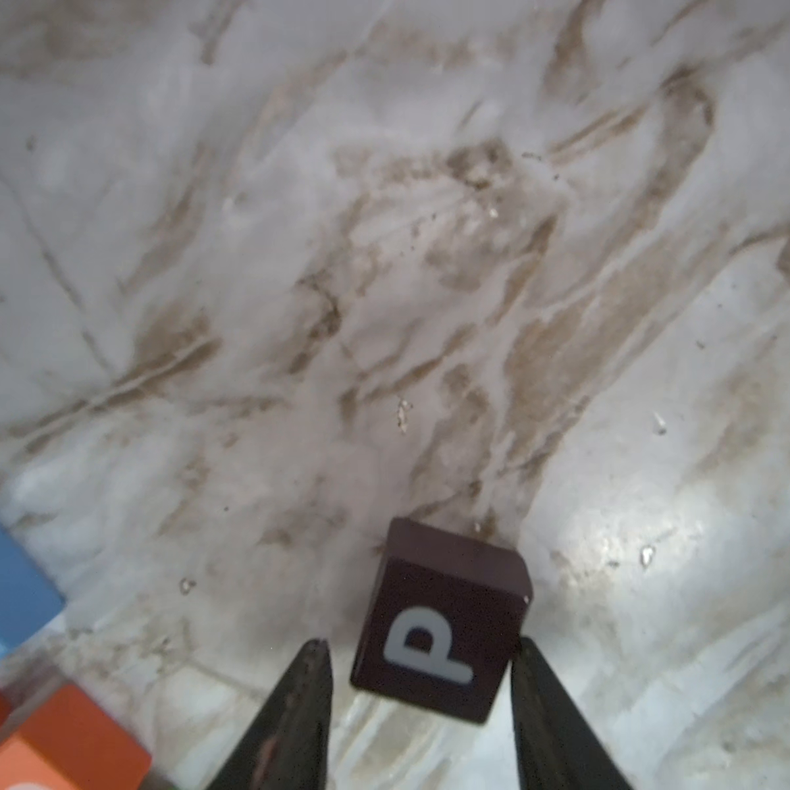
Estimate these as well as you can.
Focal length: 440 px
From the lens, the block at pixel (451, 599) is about 8.3 cm away.
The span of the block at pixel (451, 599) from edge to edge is 2.9 cm.
